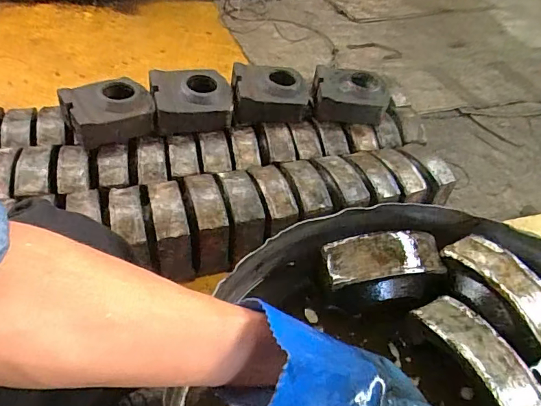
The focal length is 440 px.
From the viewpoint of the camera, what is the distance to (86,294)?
0.279 m

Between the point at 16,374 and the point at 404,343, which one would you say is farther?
the point at 404,343

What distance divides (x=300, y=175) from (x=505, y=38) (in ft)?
5.714

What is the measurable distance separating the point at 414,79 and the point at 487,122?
34.0 centimetres

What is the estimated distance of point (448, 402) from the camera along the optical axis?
0.499 meters

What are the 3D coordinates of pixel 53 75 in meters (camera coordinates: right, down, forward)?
(-0.770, -0.452, 1.579)

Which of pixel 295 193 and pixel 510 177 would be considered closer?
pixel 295 193

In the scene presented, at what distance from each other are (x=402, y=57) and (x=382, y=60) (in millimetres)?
104

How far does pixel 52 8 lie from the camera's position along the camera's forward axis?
1.915m

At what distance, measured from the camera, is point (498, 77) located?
1.840m

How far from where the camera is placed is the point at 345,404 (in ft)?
1.137

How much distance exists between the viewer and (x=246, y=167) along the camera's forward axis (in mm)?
1035

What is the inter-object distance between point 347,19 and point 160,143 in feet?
4.734

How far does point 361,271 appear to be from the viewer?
1.738 feet

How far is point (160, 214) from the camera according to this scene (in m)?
0.882

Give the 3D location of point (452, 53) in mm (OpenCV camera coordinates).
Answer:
(783, -641, 1908)

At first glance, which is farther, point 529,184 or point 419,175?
point 529,184

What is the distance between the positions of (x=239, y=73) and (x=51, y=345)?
0.954m

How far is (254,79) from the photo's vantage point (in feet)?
3.717

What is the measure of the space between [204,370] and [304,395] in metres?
0.074

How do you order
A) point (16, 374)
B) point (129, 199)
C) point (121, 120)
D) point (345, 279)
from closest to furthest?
point (16, 374) → point (345, 279) → point (129, 199) → point (121, 120)

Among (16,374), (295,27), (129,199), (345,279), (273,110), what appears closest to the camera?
(16,374)

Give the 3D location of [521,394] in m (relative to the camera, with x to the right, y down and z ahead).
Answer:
(0.252, 0.192, 0.445)
